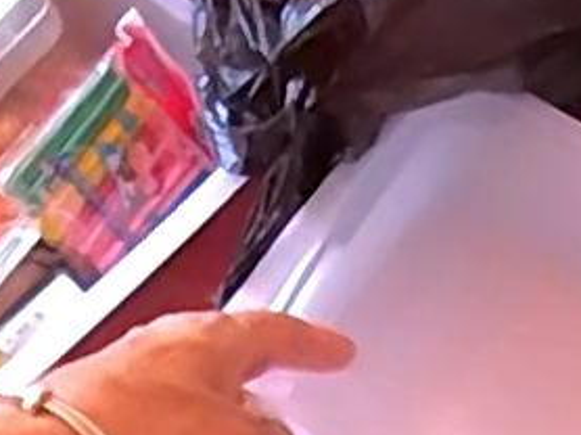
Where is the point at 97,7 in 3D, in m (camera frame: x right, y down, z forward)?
(-0.103, -0.112, 0.661)

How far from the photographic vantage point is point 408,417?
63.0 centimetres

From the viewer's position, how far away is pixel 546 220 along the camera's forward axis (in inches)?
24.24

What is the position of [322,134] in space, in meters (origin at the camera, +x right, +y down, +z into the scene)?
(0.014, -0.037, 0.561)

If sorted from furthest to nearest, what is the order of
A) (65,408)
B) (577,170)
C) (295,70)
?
(577,170) > (295,70) > (65,408)

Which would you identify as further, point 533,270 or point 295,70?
point 533,270

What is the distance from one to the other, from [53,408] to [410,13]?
0.294 meters

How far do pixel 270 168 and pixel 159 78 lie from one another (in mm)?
122

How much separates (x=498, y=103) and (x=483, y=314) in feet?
0.344

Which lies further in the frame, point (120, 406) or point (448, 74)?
point (448, 74)

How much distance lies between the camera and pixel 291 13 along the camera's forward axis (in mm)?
556

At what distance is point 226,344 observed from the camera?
13.84 inches

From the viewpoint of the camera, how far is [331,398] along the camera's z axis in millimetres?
630

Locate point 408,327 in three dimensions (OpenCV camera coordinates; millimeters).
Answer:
(59, 55, 628)

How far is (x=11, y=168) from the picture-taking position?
58.2 cm

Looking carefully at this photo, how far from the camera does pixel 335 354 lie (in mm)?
408

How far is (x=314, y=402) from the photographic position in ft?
2.071

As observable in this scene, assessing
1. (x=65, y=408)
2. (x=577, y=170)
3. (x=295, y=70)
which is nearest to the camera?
(x=65, y=408)

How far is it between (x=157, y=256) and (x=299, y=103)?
0.101m

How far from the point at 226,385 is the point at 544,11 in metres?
0.285

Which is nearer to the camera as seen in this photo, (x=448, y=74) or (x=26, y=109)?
(x=448, y=74)

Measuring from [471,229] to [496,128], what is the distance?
51mm

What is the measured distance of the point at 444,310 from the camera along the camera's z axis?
625 mm
